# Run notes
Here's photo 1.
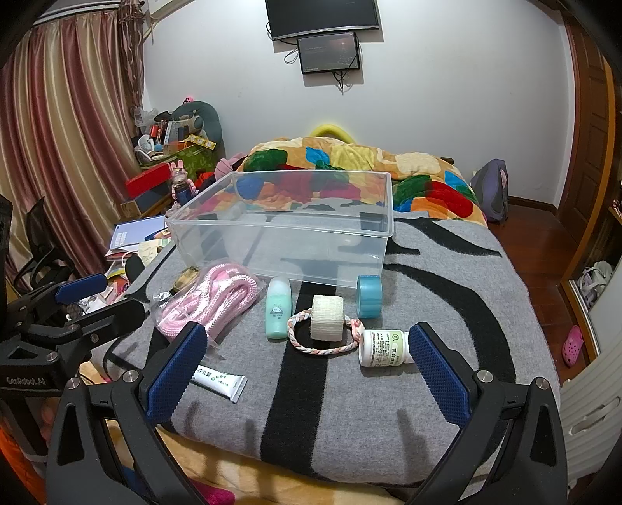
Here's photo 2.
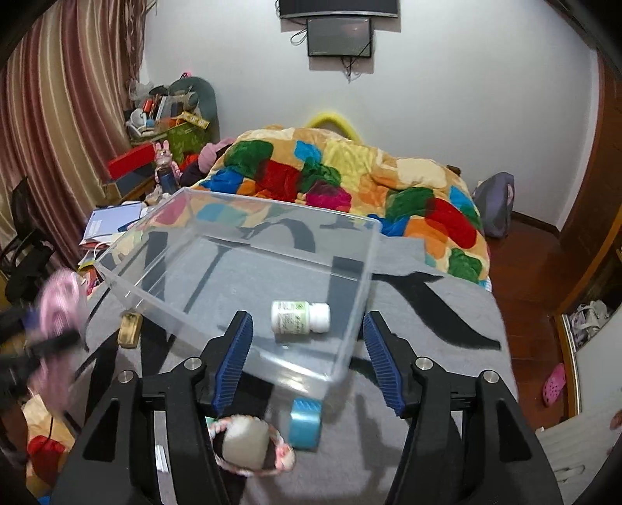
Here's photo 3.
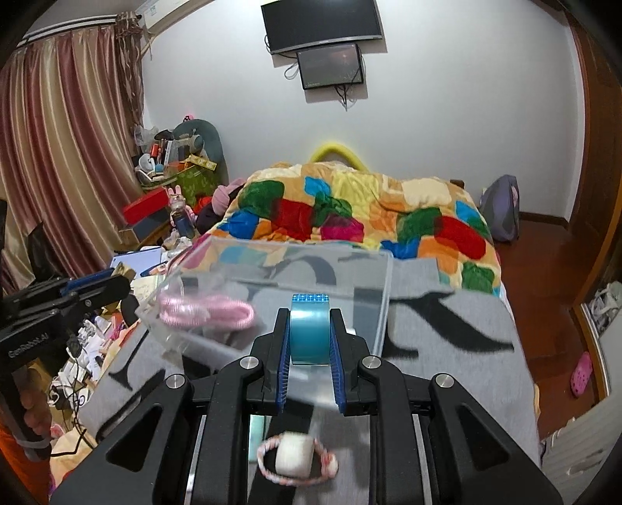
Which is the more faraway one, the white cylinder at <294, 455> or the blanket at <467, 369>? the blanket
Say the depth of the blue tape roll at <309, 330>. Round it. 4 inches
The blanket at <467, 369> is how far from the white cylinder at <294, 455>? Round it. 7 inches
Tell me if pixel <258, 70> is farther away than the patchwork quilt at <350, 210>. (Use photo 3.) yes
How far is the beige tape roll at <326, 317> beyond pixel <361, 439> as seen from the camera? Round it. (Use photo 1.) 2 inches
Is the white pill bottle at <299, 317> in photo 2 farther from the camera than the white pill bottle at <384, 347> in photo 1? yes
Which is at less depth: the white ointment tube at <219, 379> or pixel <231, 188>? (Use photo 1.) the white ointment tube at <219, 379>
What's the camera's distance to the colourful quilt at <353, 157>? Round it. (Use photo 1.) 33 inches
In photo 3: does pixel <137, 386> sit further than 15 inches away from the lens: no
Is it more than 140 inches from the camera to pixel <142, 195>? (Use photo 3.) no
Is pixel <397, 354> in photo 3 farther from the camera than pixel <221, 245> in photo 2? no
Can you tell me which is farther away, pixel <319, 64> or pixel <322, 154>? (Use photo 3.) pixel <322, 154>
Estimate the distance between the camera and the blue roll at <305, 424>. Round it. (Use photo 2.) 5 inches
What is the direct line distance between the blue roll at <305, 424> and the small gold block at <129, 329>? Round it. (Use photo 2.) 8 inches
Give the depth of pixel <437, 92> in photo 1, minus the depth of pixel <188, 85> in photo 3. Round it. -9 inches
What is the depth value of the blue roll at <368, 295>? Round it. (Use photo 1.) 8 inches
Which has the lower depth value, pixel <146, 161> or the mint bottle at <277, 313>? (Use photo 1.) the mint bottle at <277, 313>
